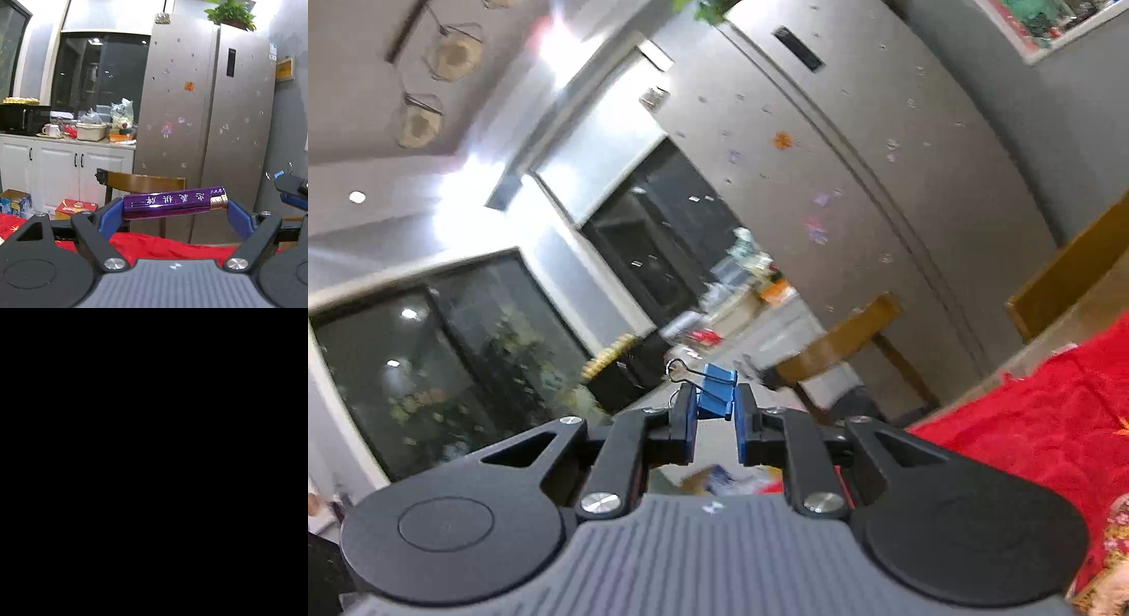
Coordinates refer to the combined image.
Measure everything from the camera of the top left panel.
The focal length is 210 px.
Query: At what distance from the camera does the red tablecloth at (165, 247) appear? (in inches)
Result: approximately 18.5 in
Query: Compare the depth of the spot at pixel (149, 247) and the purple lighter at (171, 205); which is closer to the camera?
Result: the purple lighter at (171, 205)
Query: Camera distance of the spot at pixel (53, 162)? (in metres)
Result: approximately 1.678 m
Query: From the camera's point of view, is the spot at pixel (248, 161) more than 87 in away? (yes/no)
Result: no
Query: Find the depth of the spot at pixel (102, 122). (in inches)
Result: approximately 72.4 in
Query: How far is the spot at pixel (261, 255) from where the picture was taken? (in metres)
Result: approximately 0.061 m
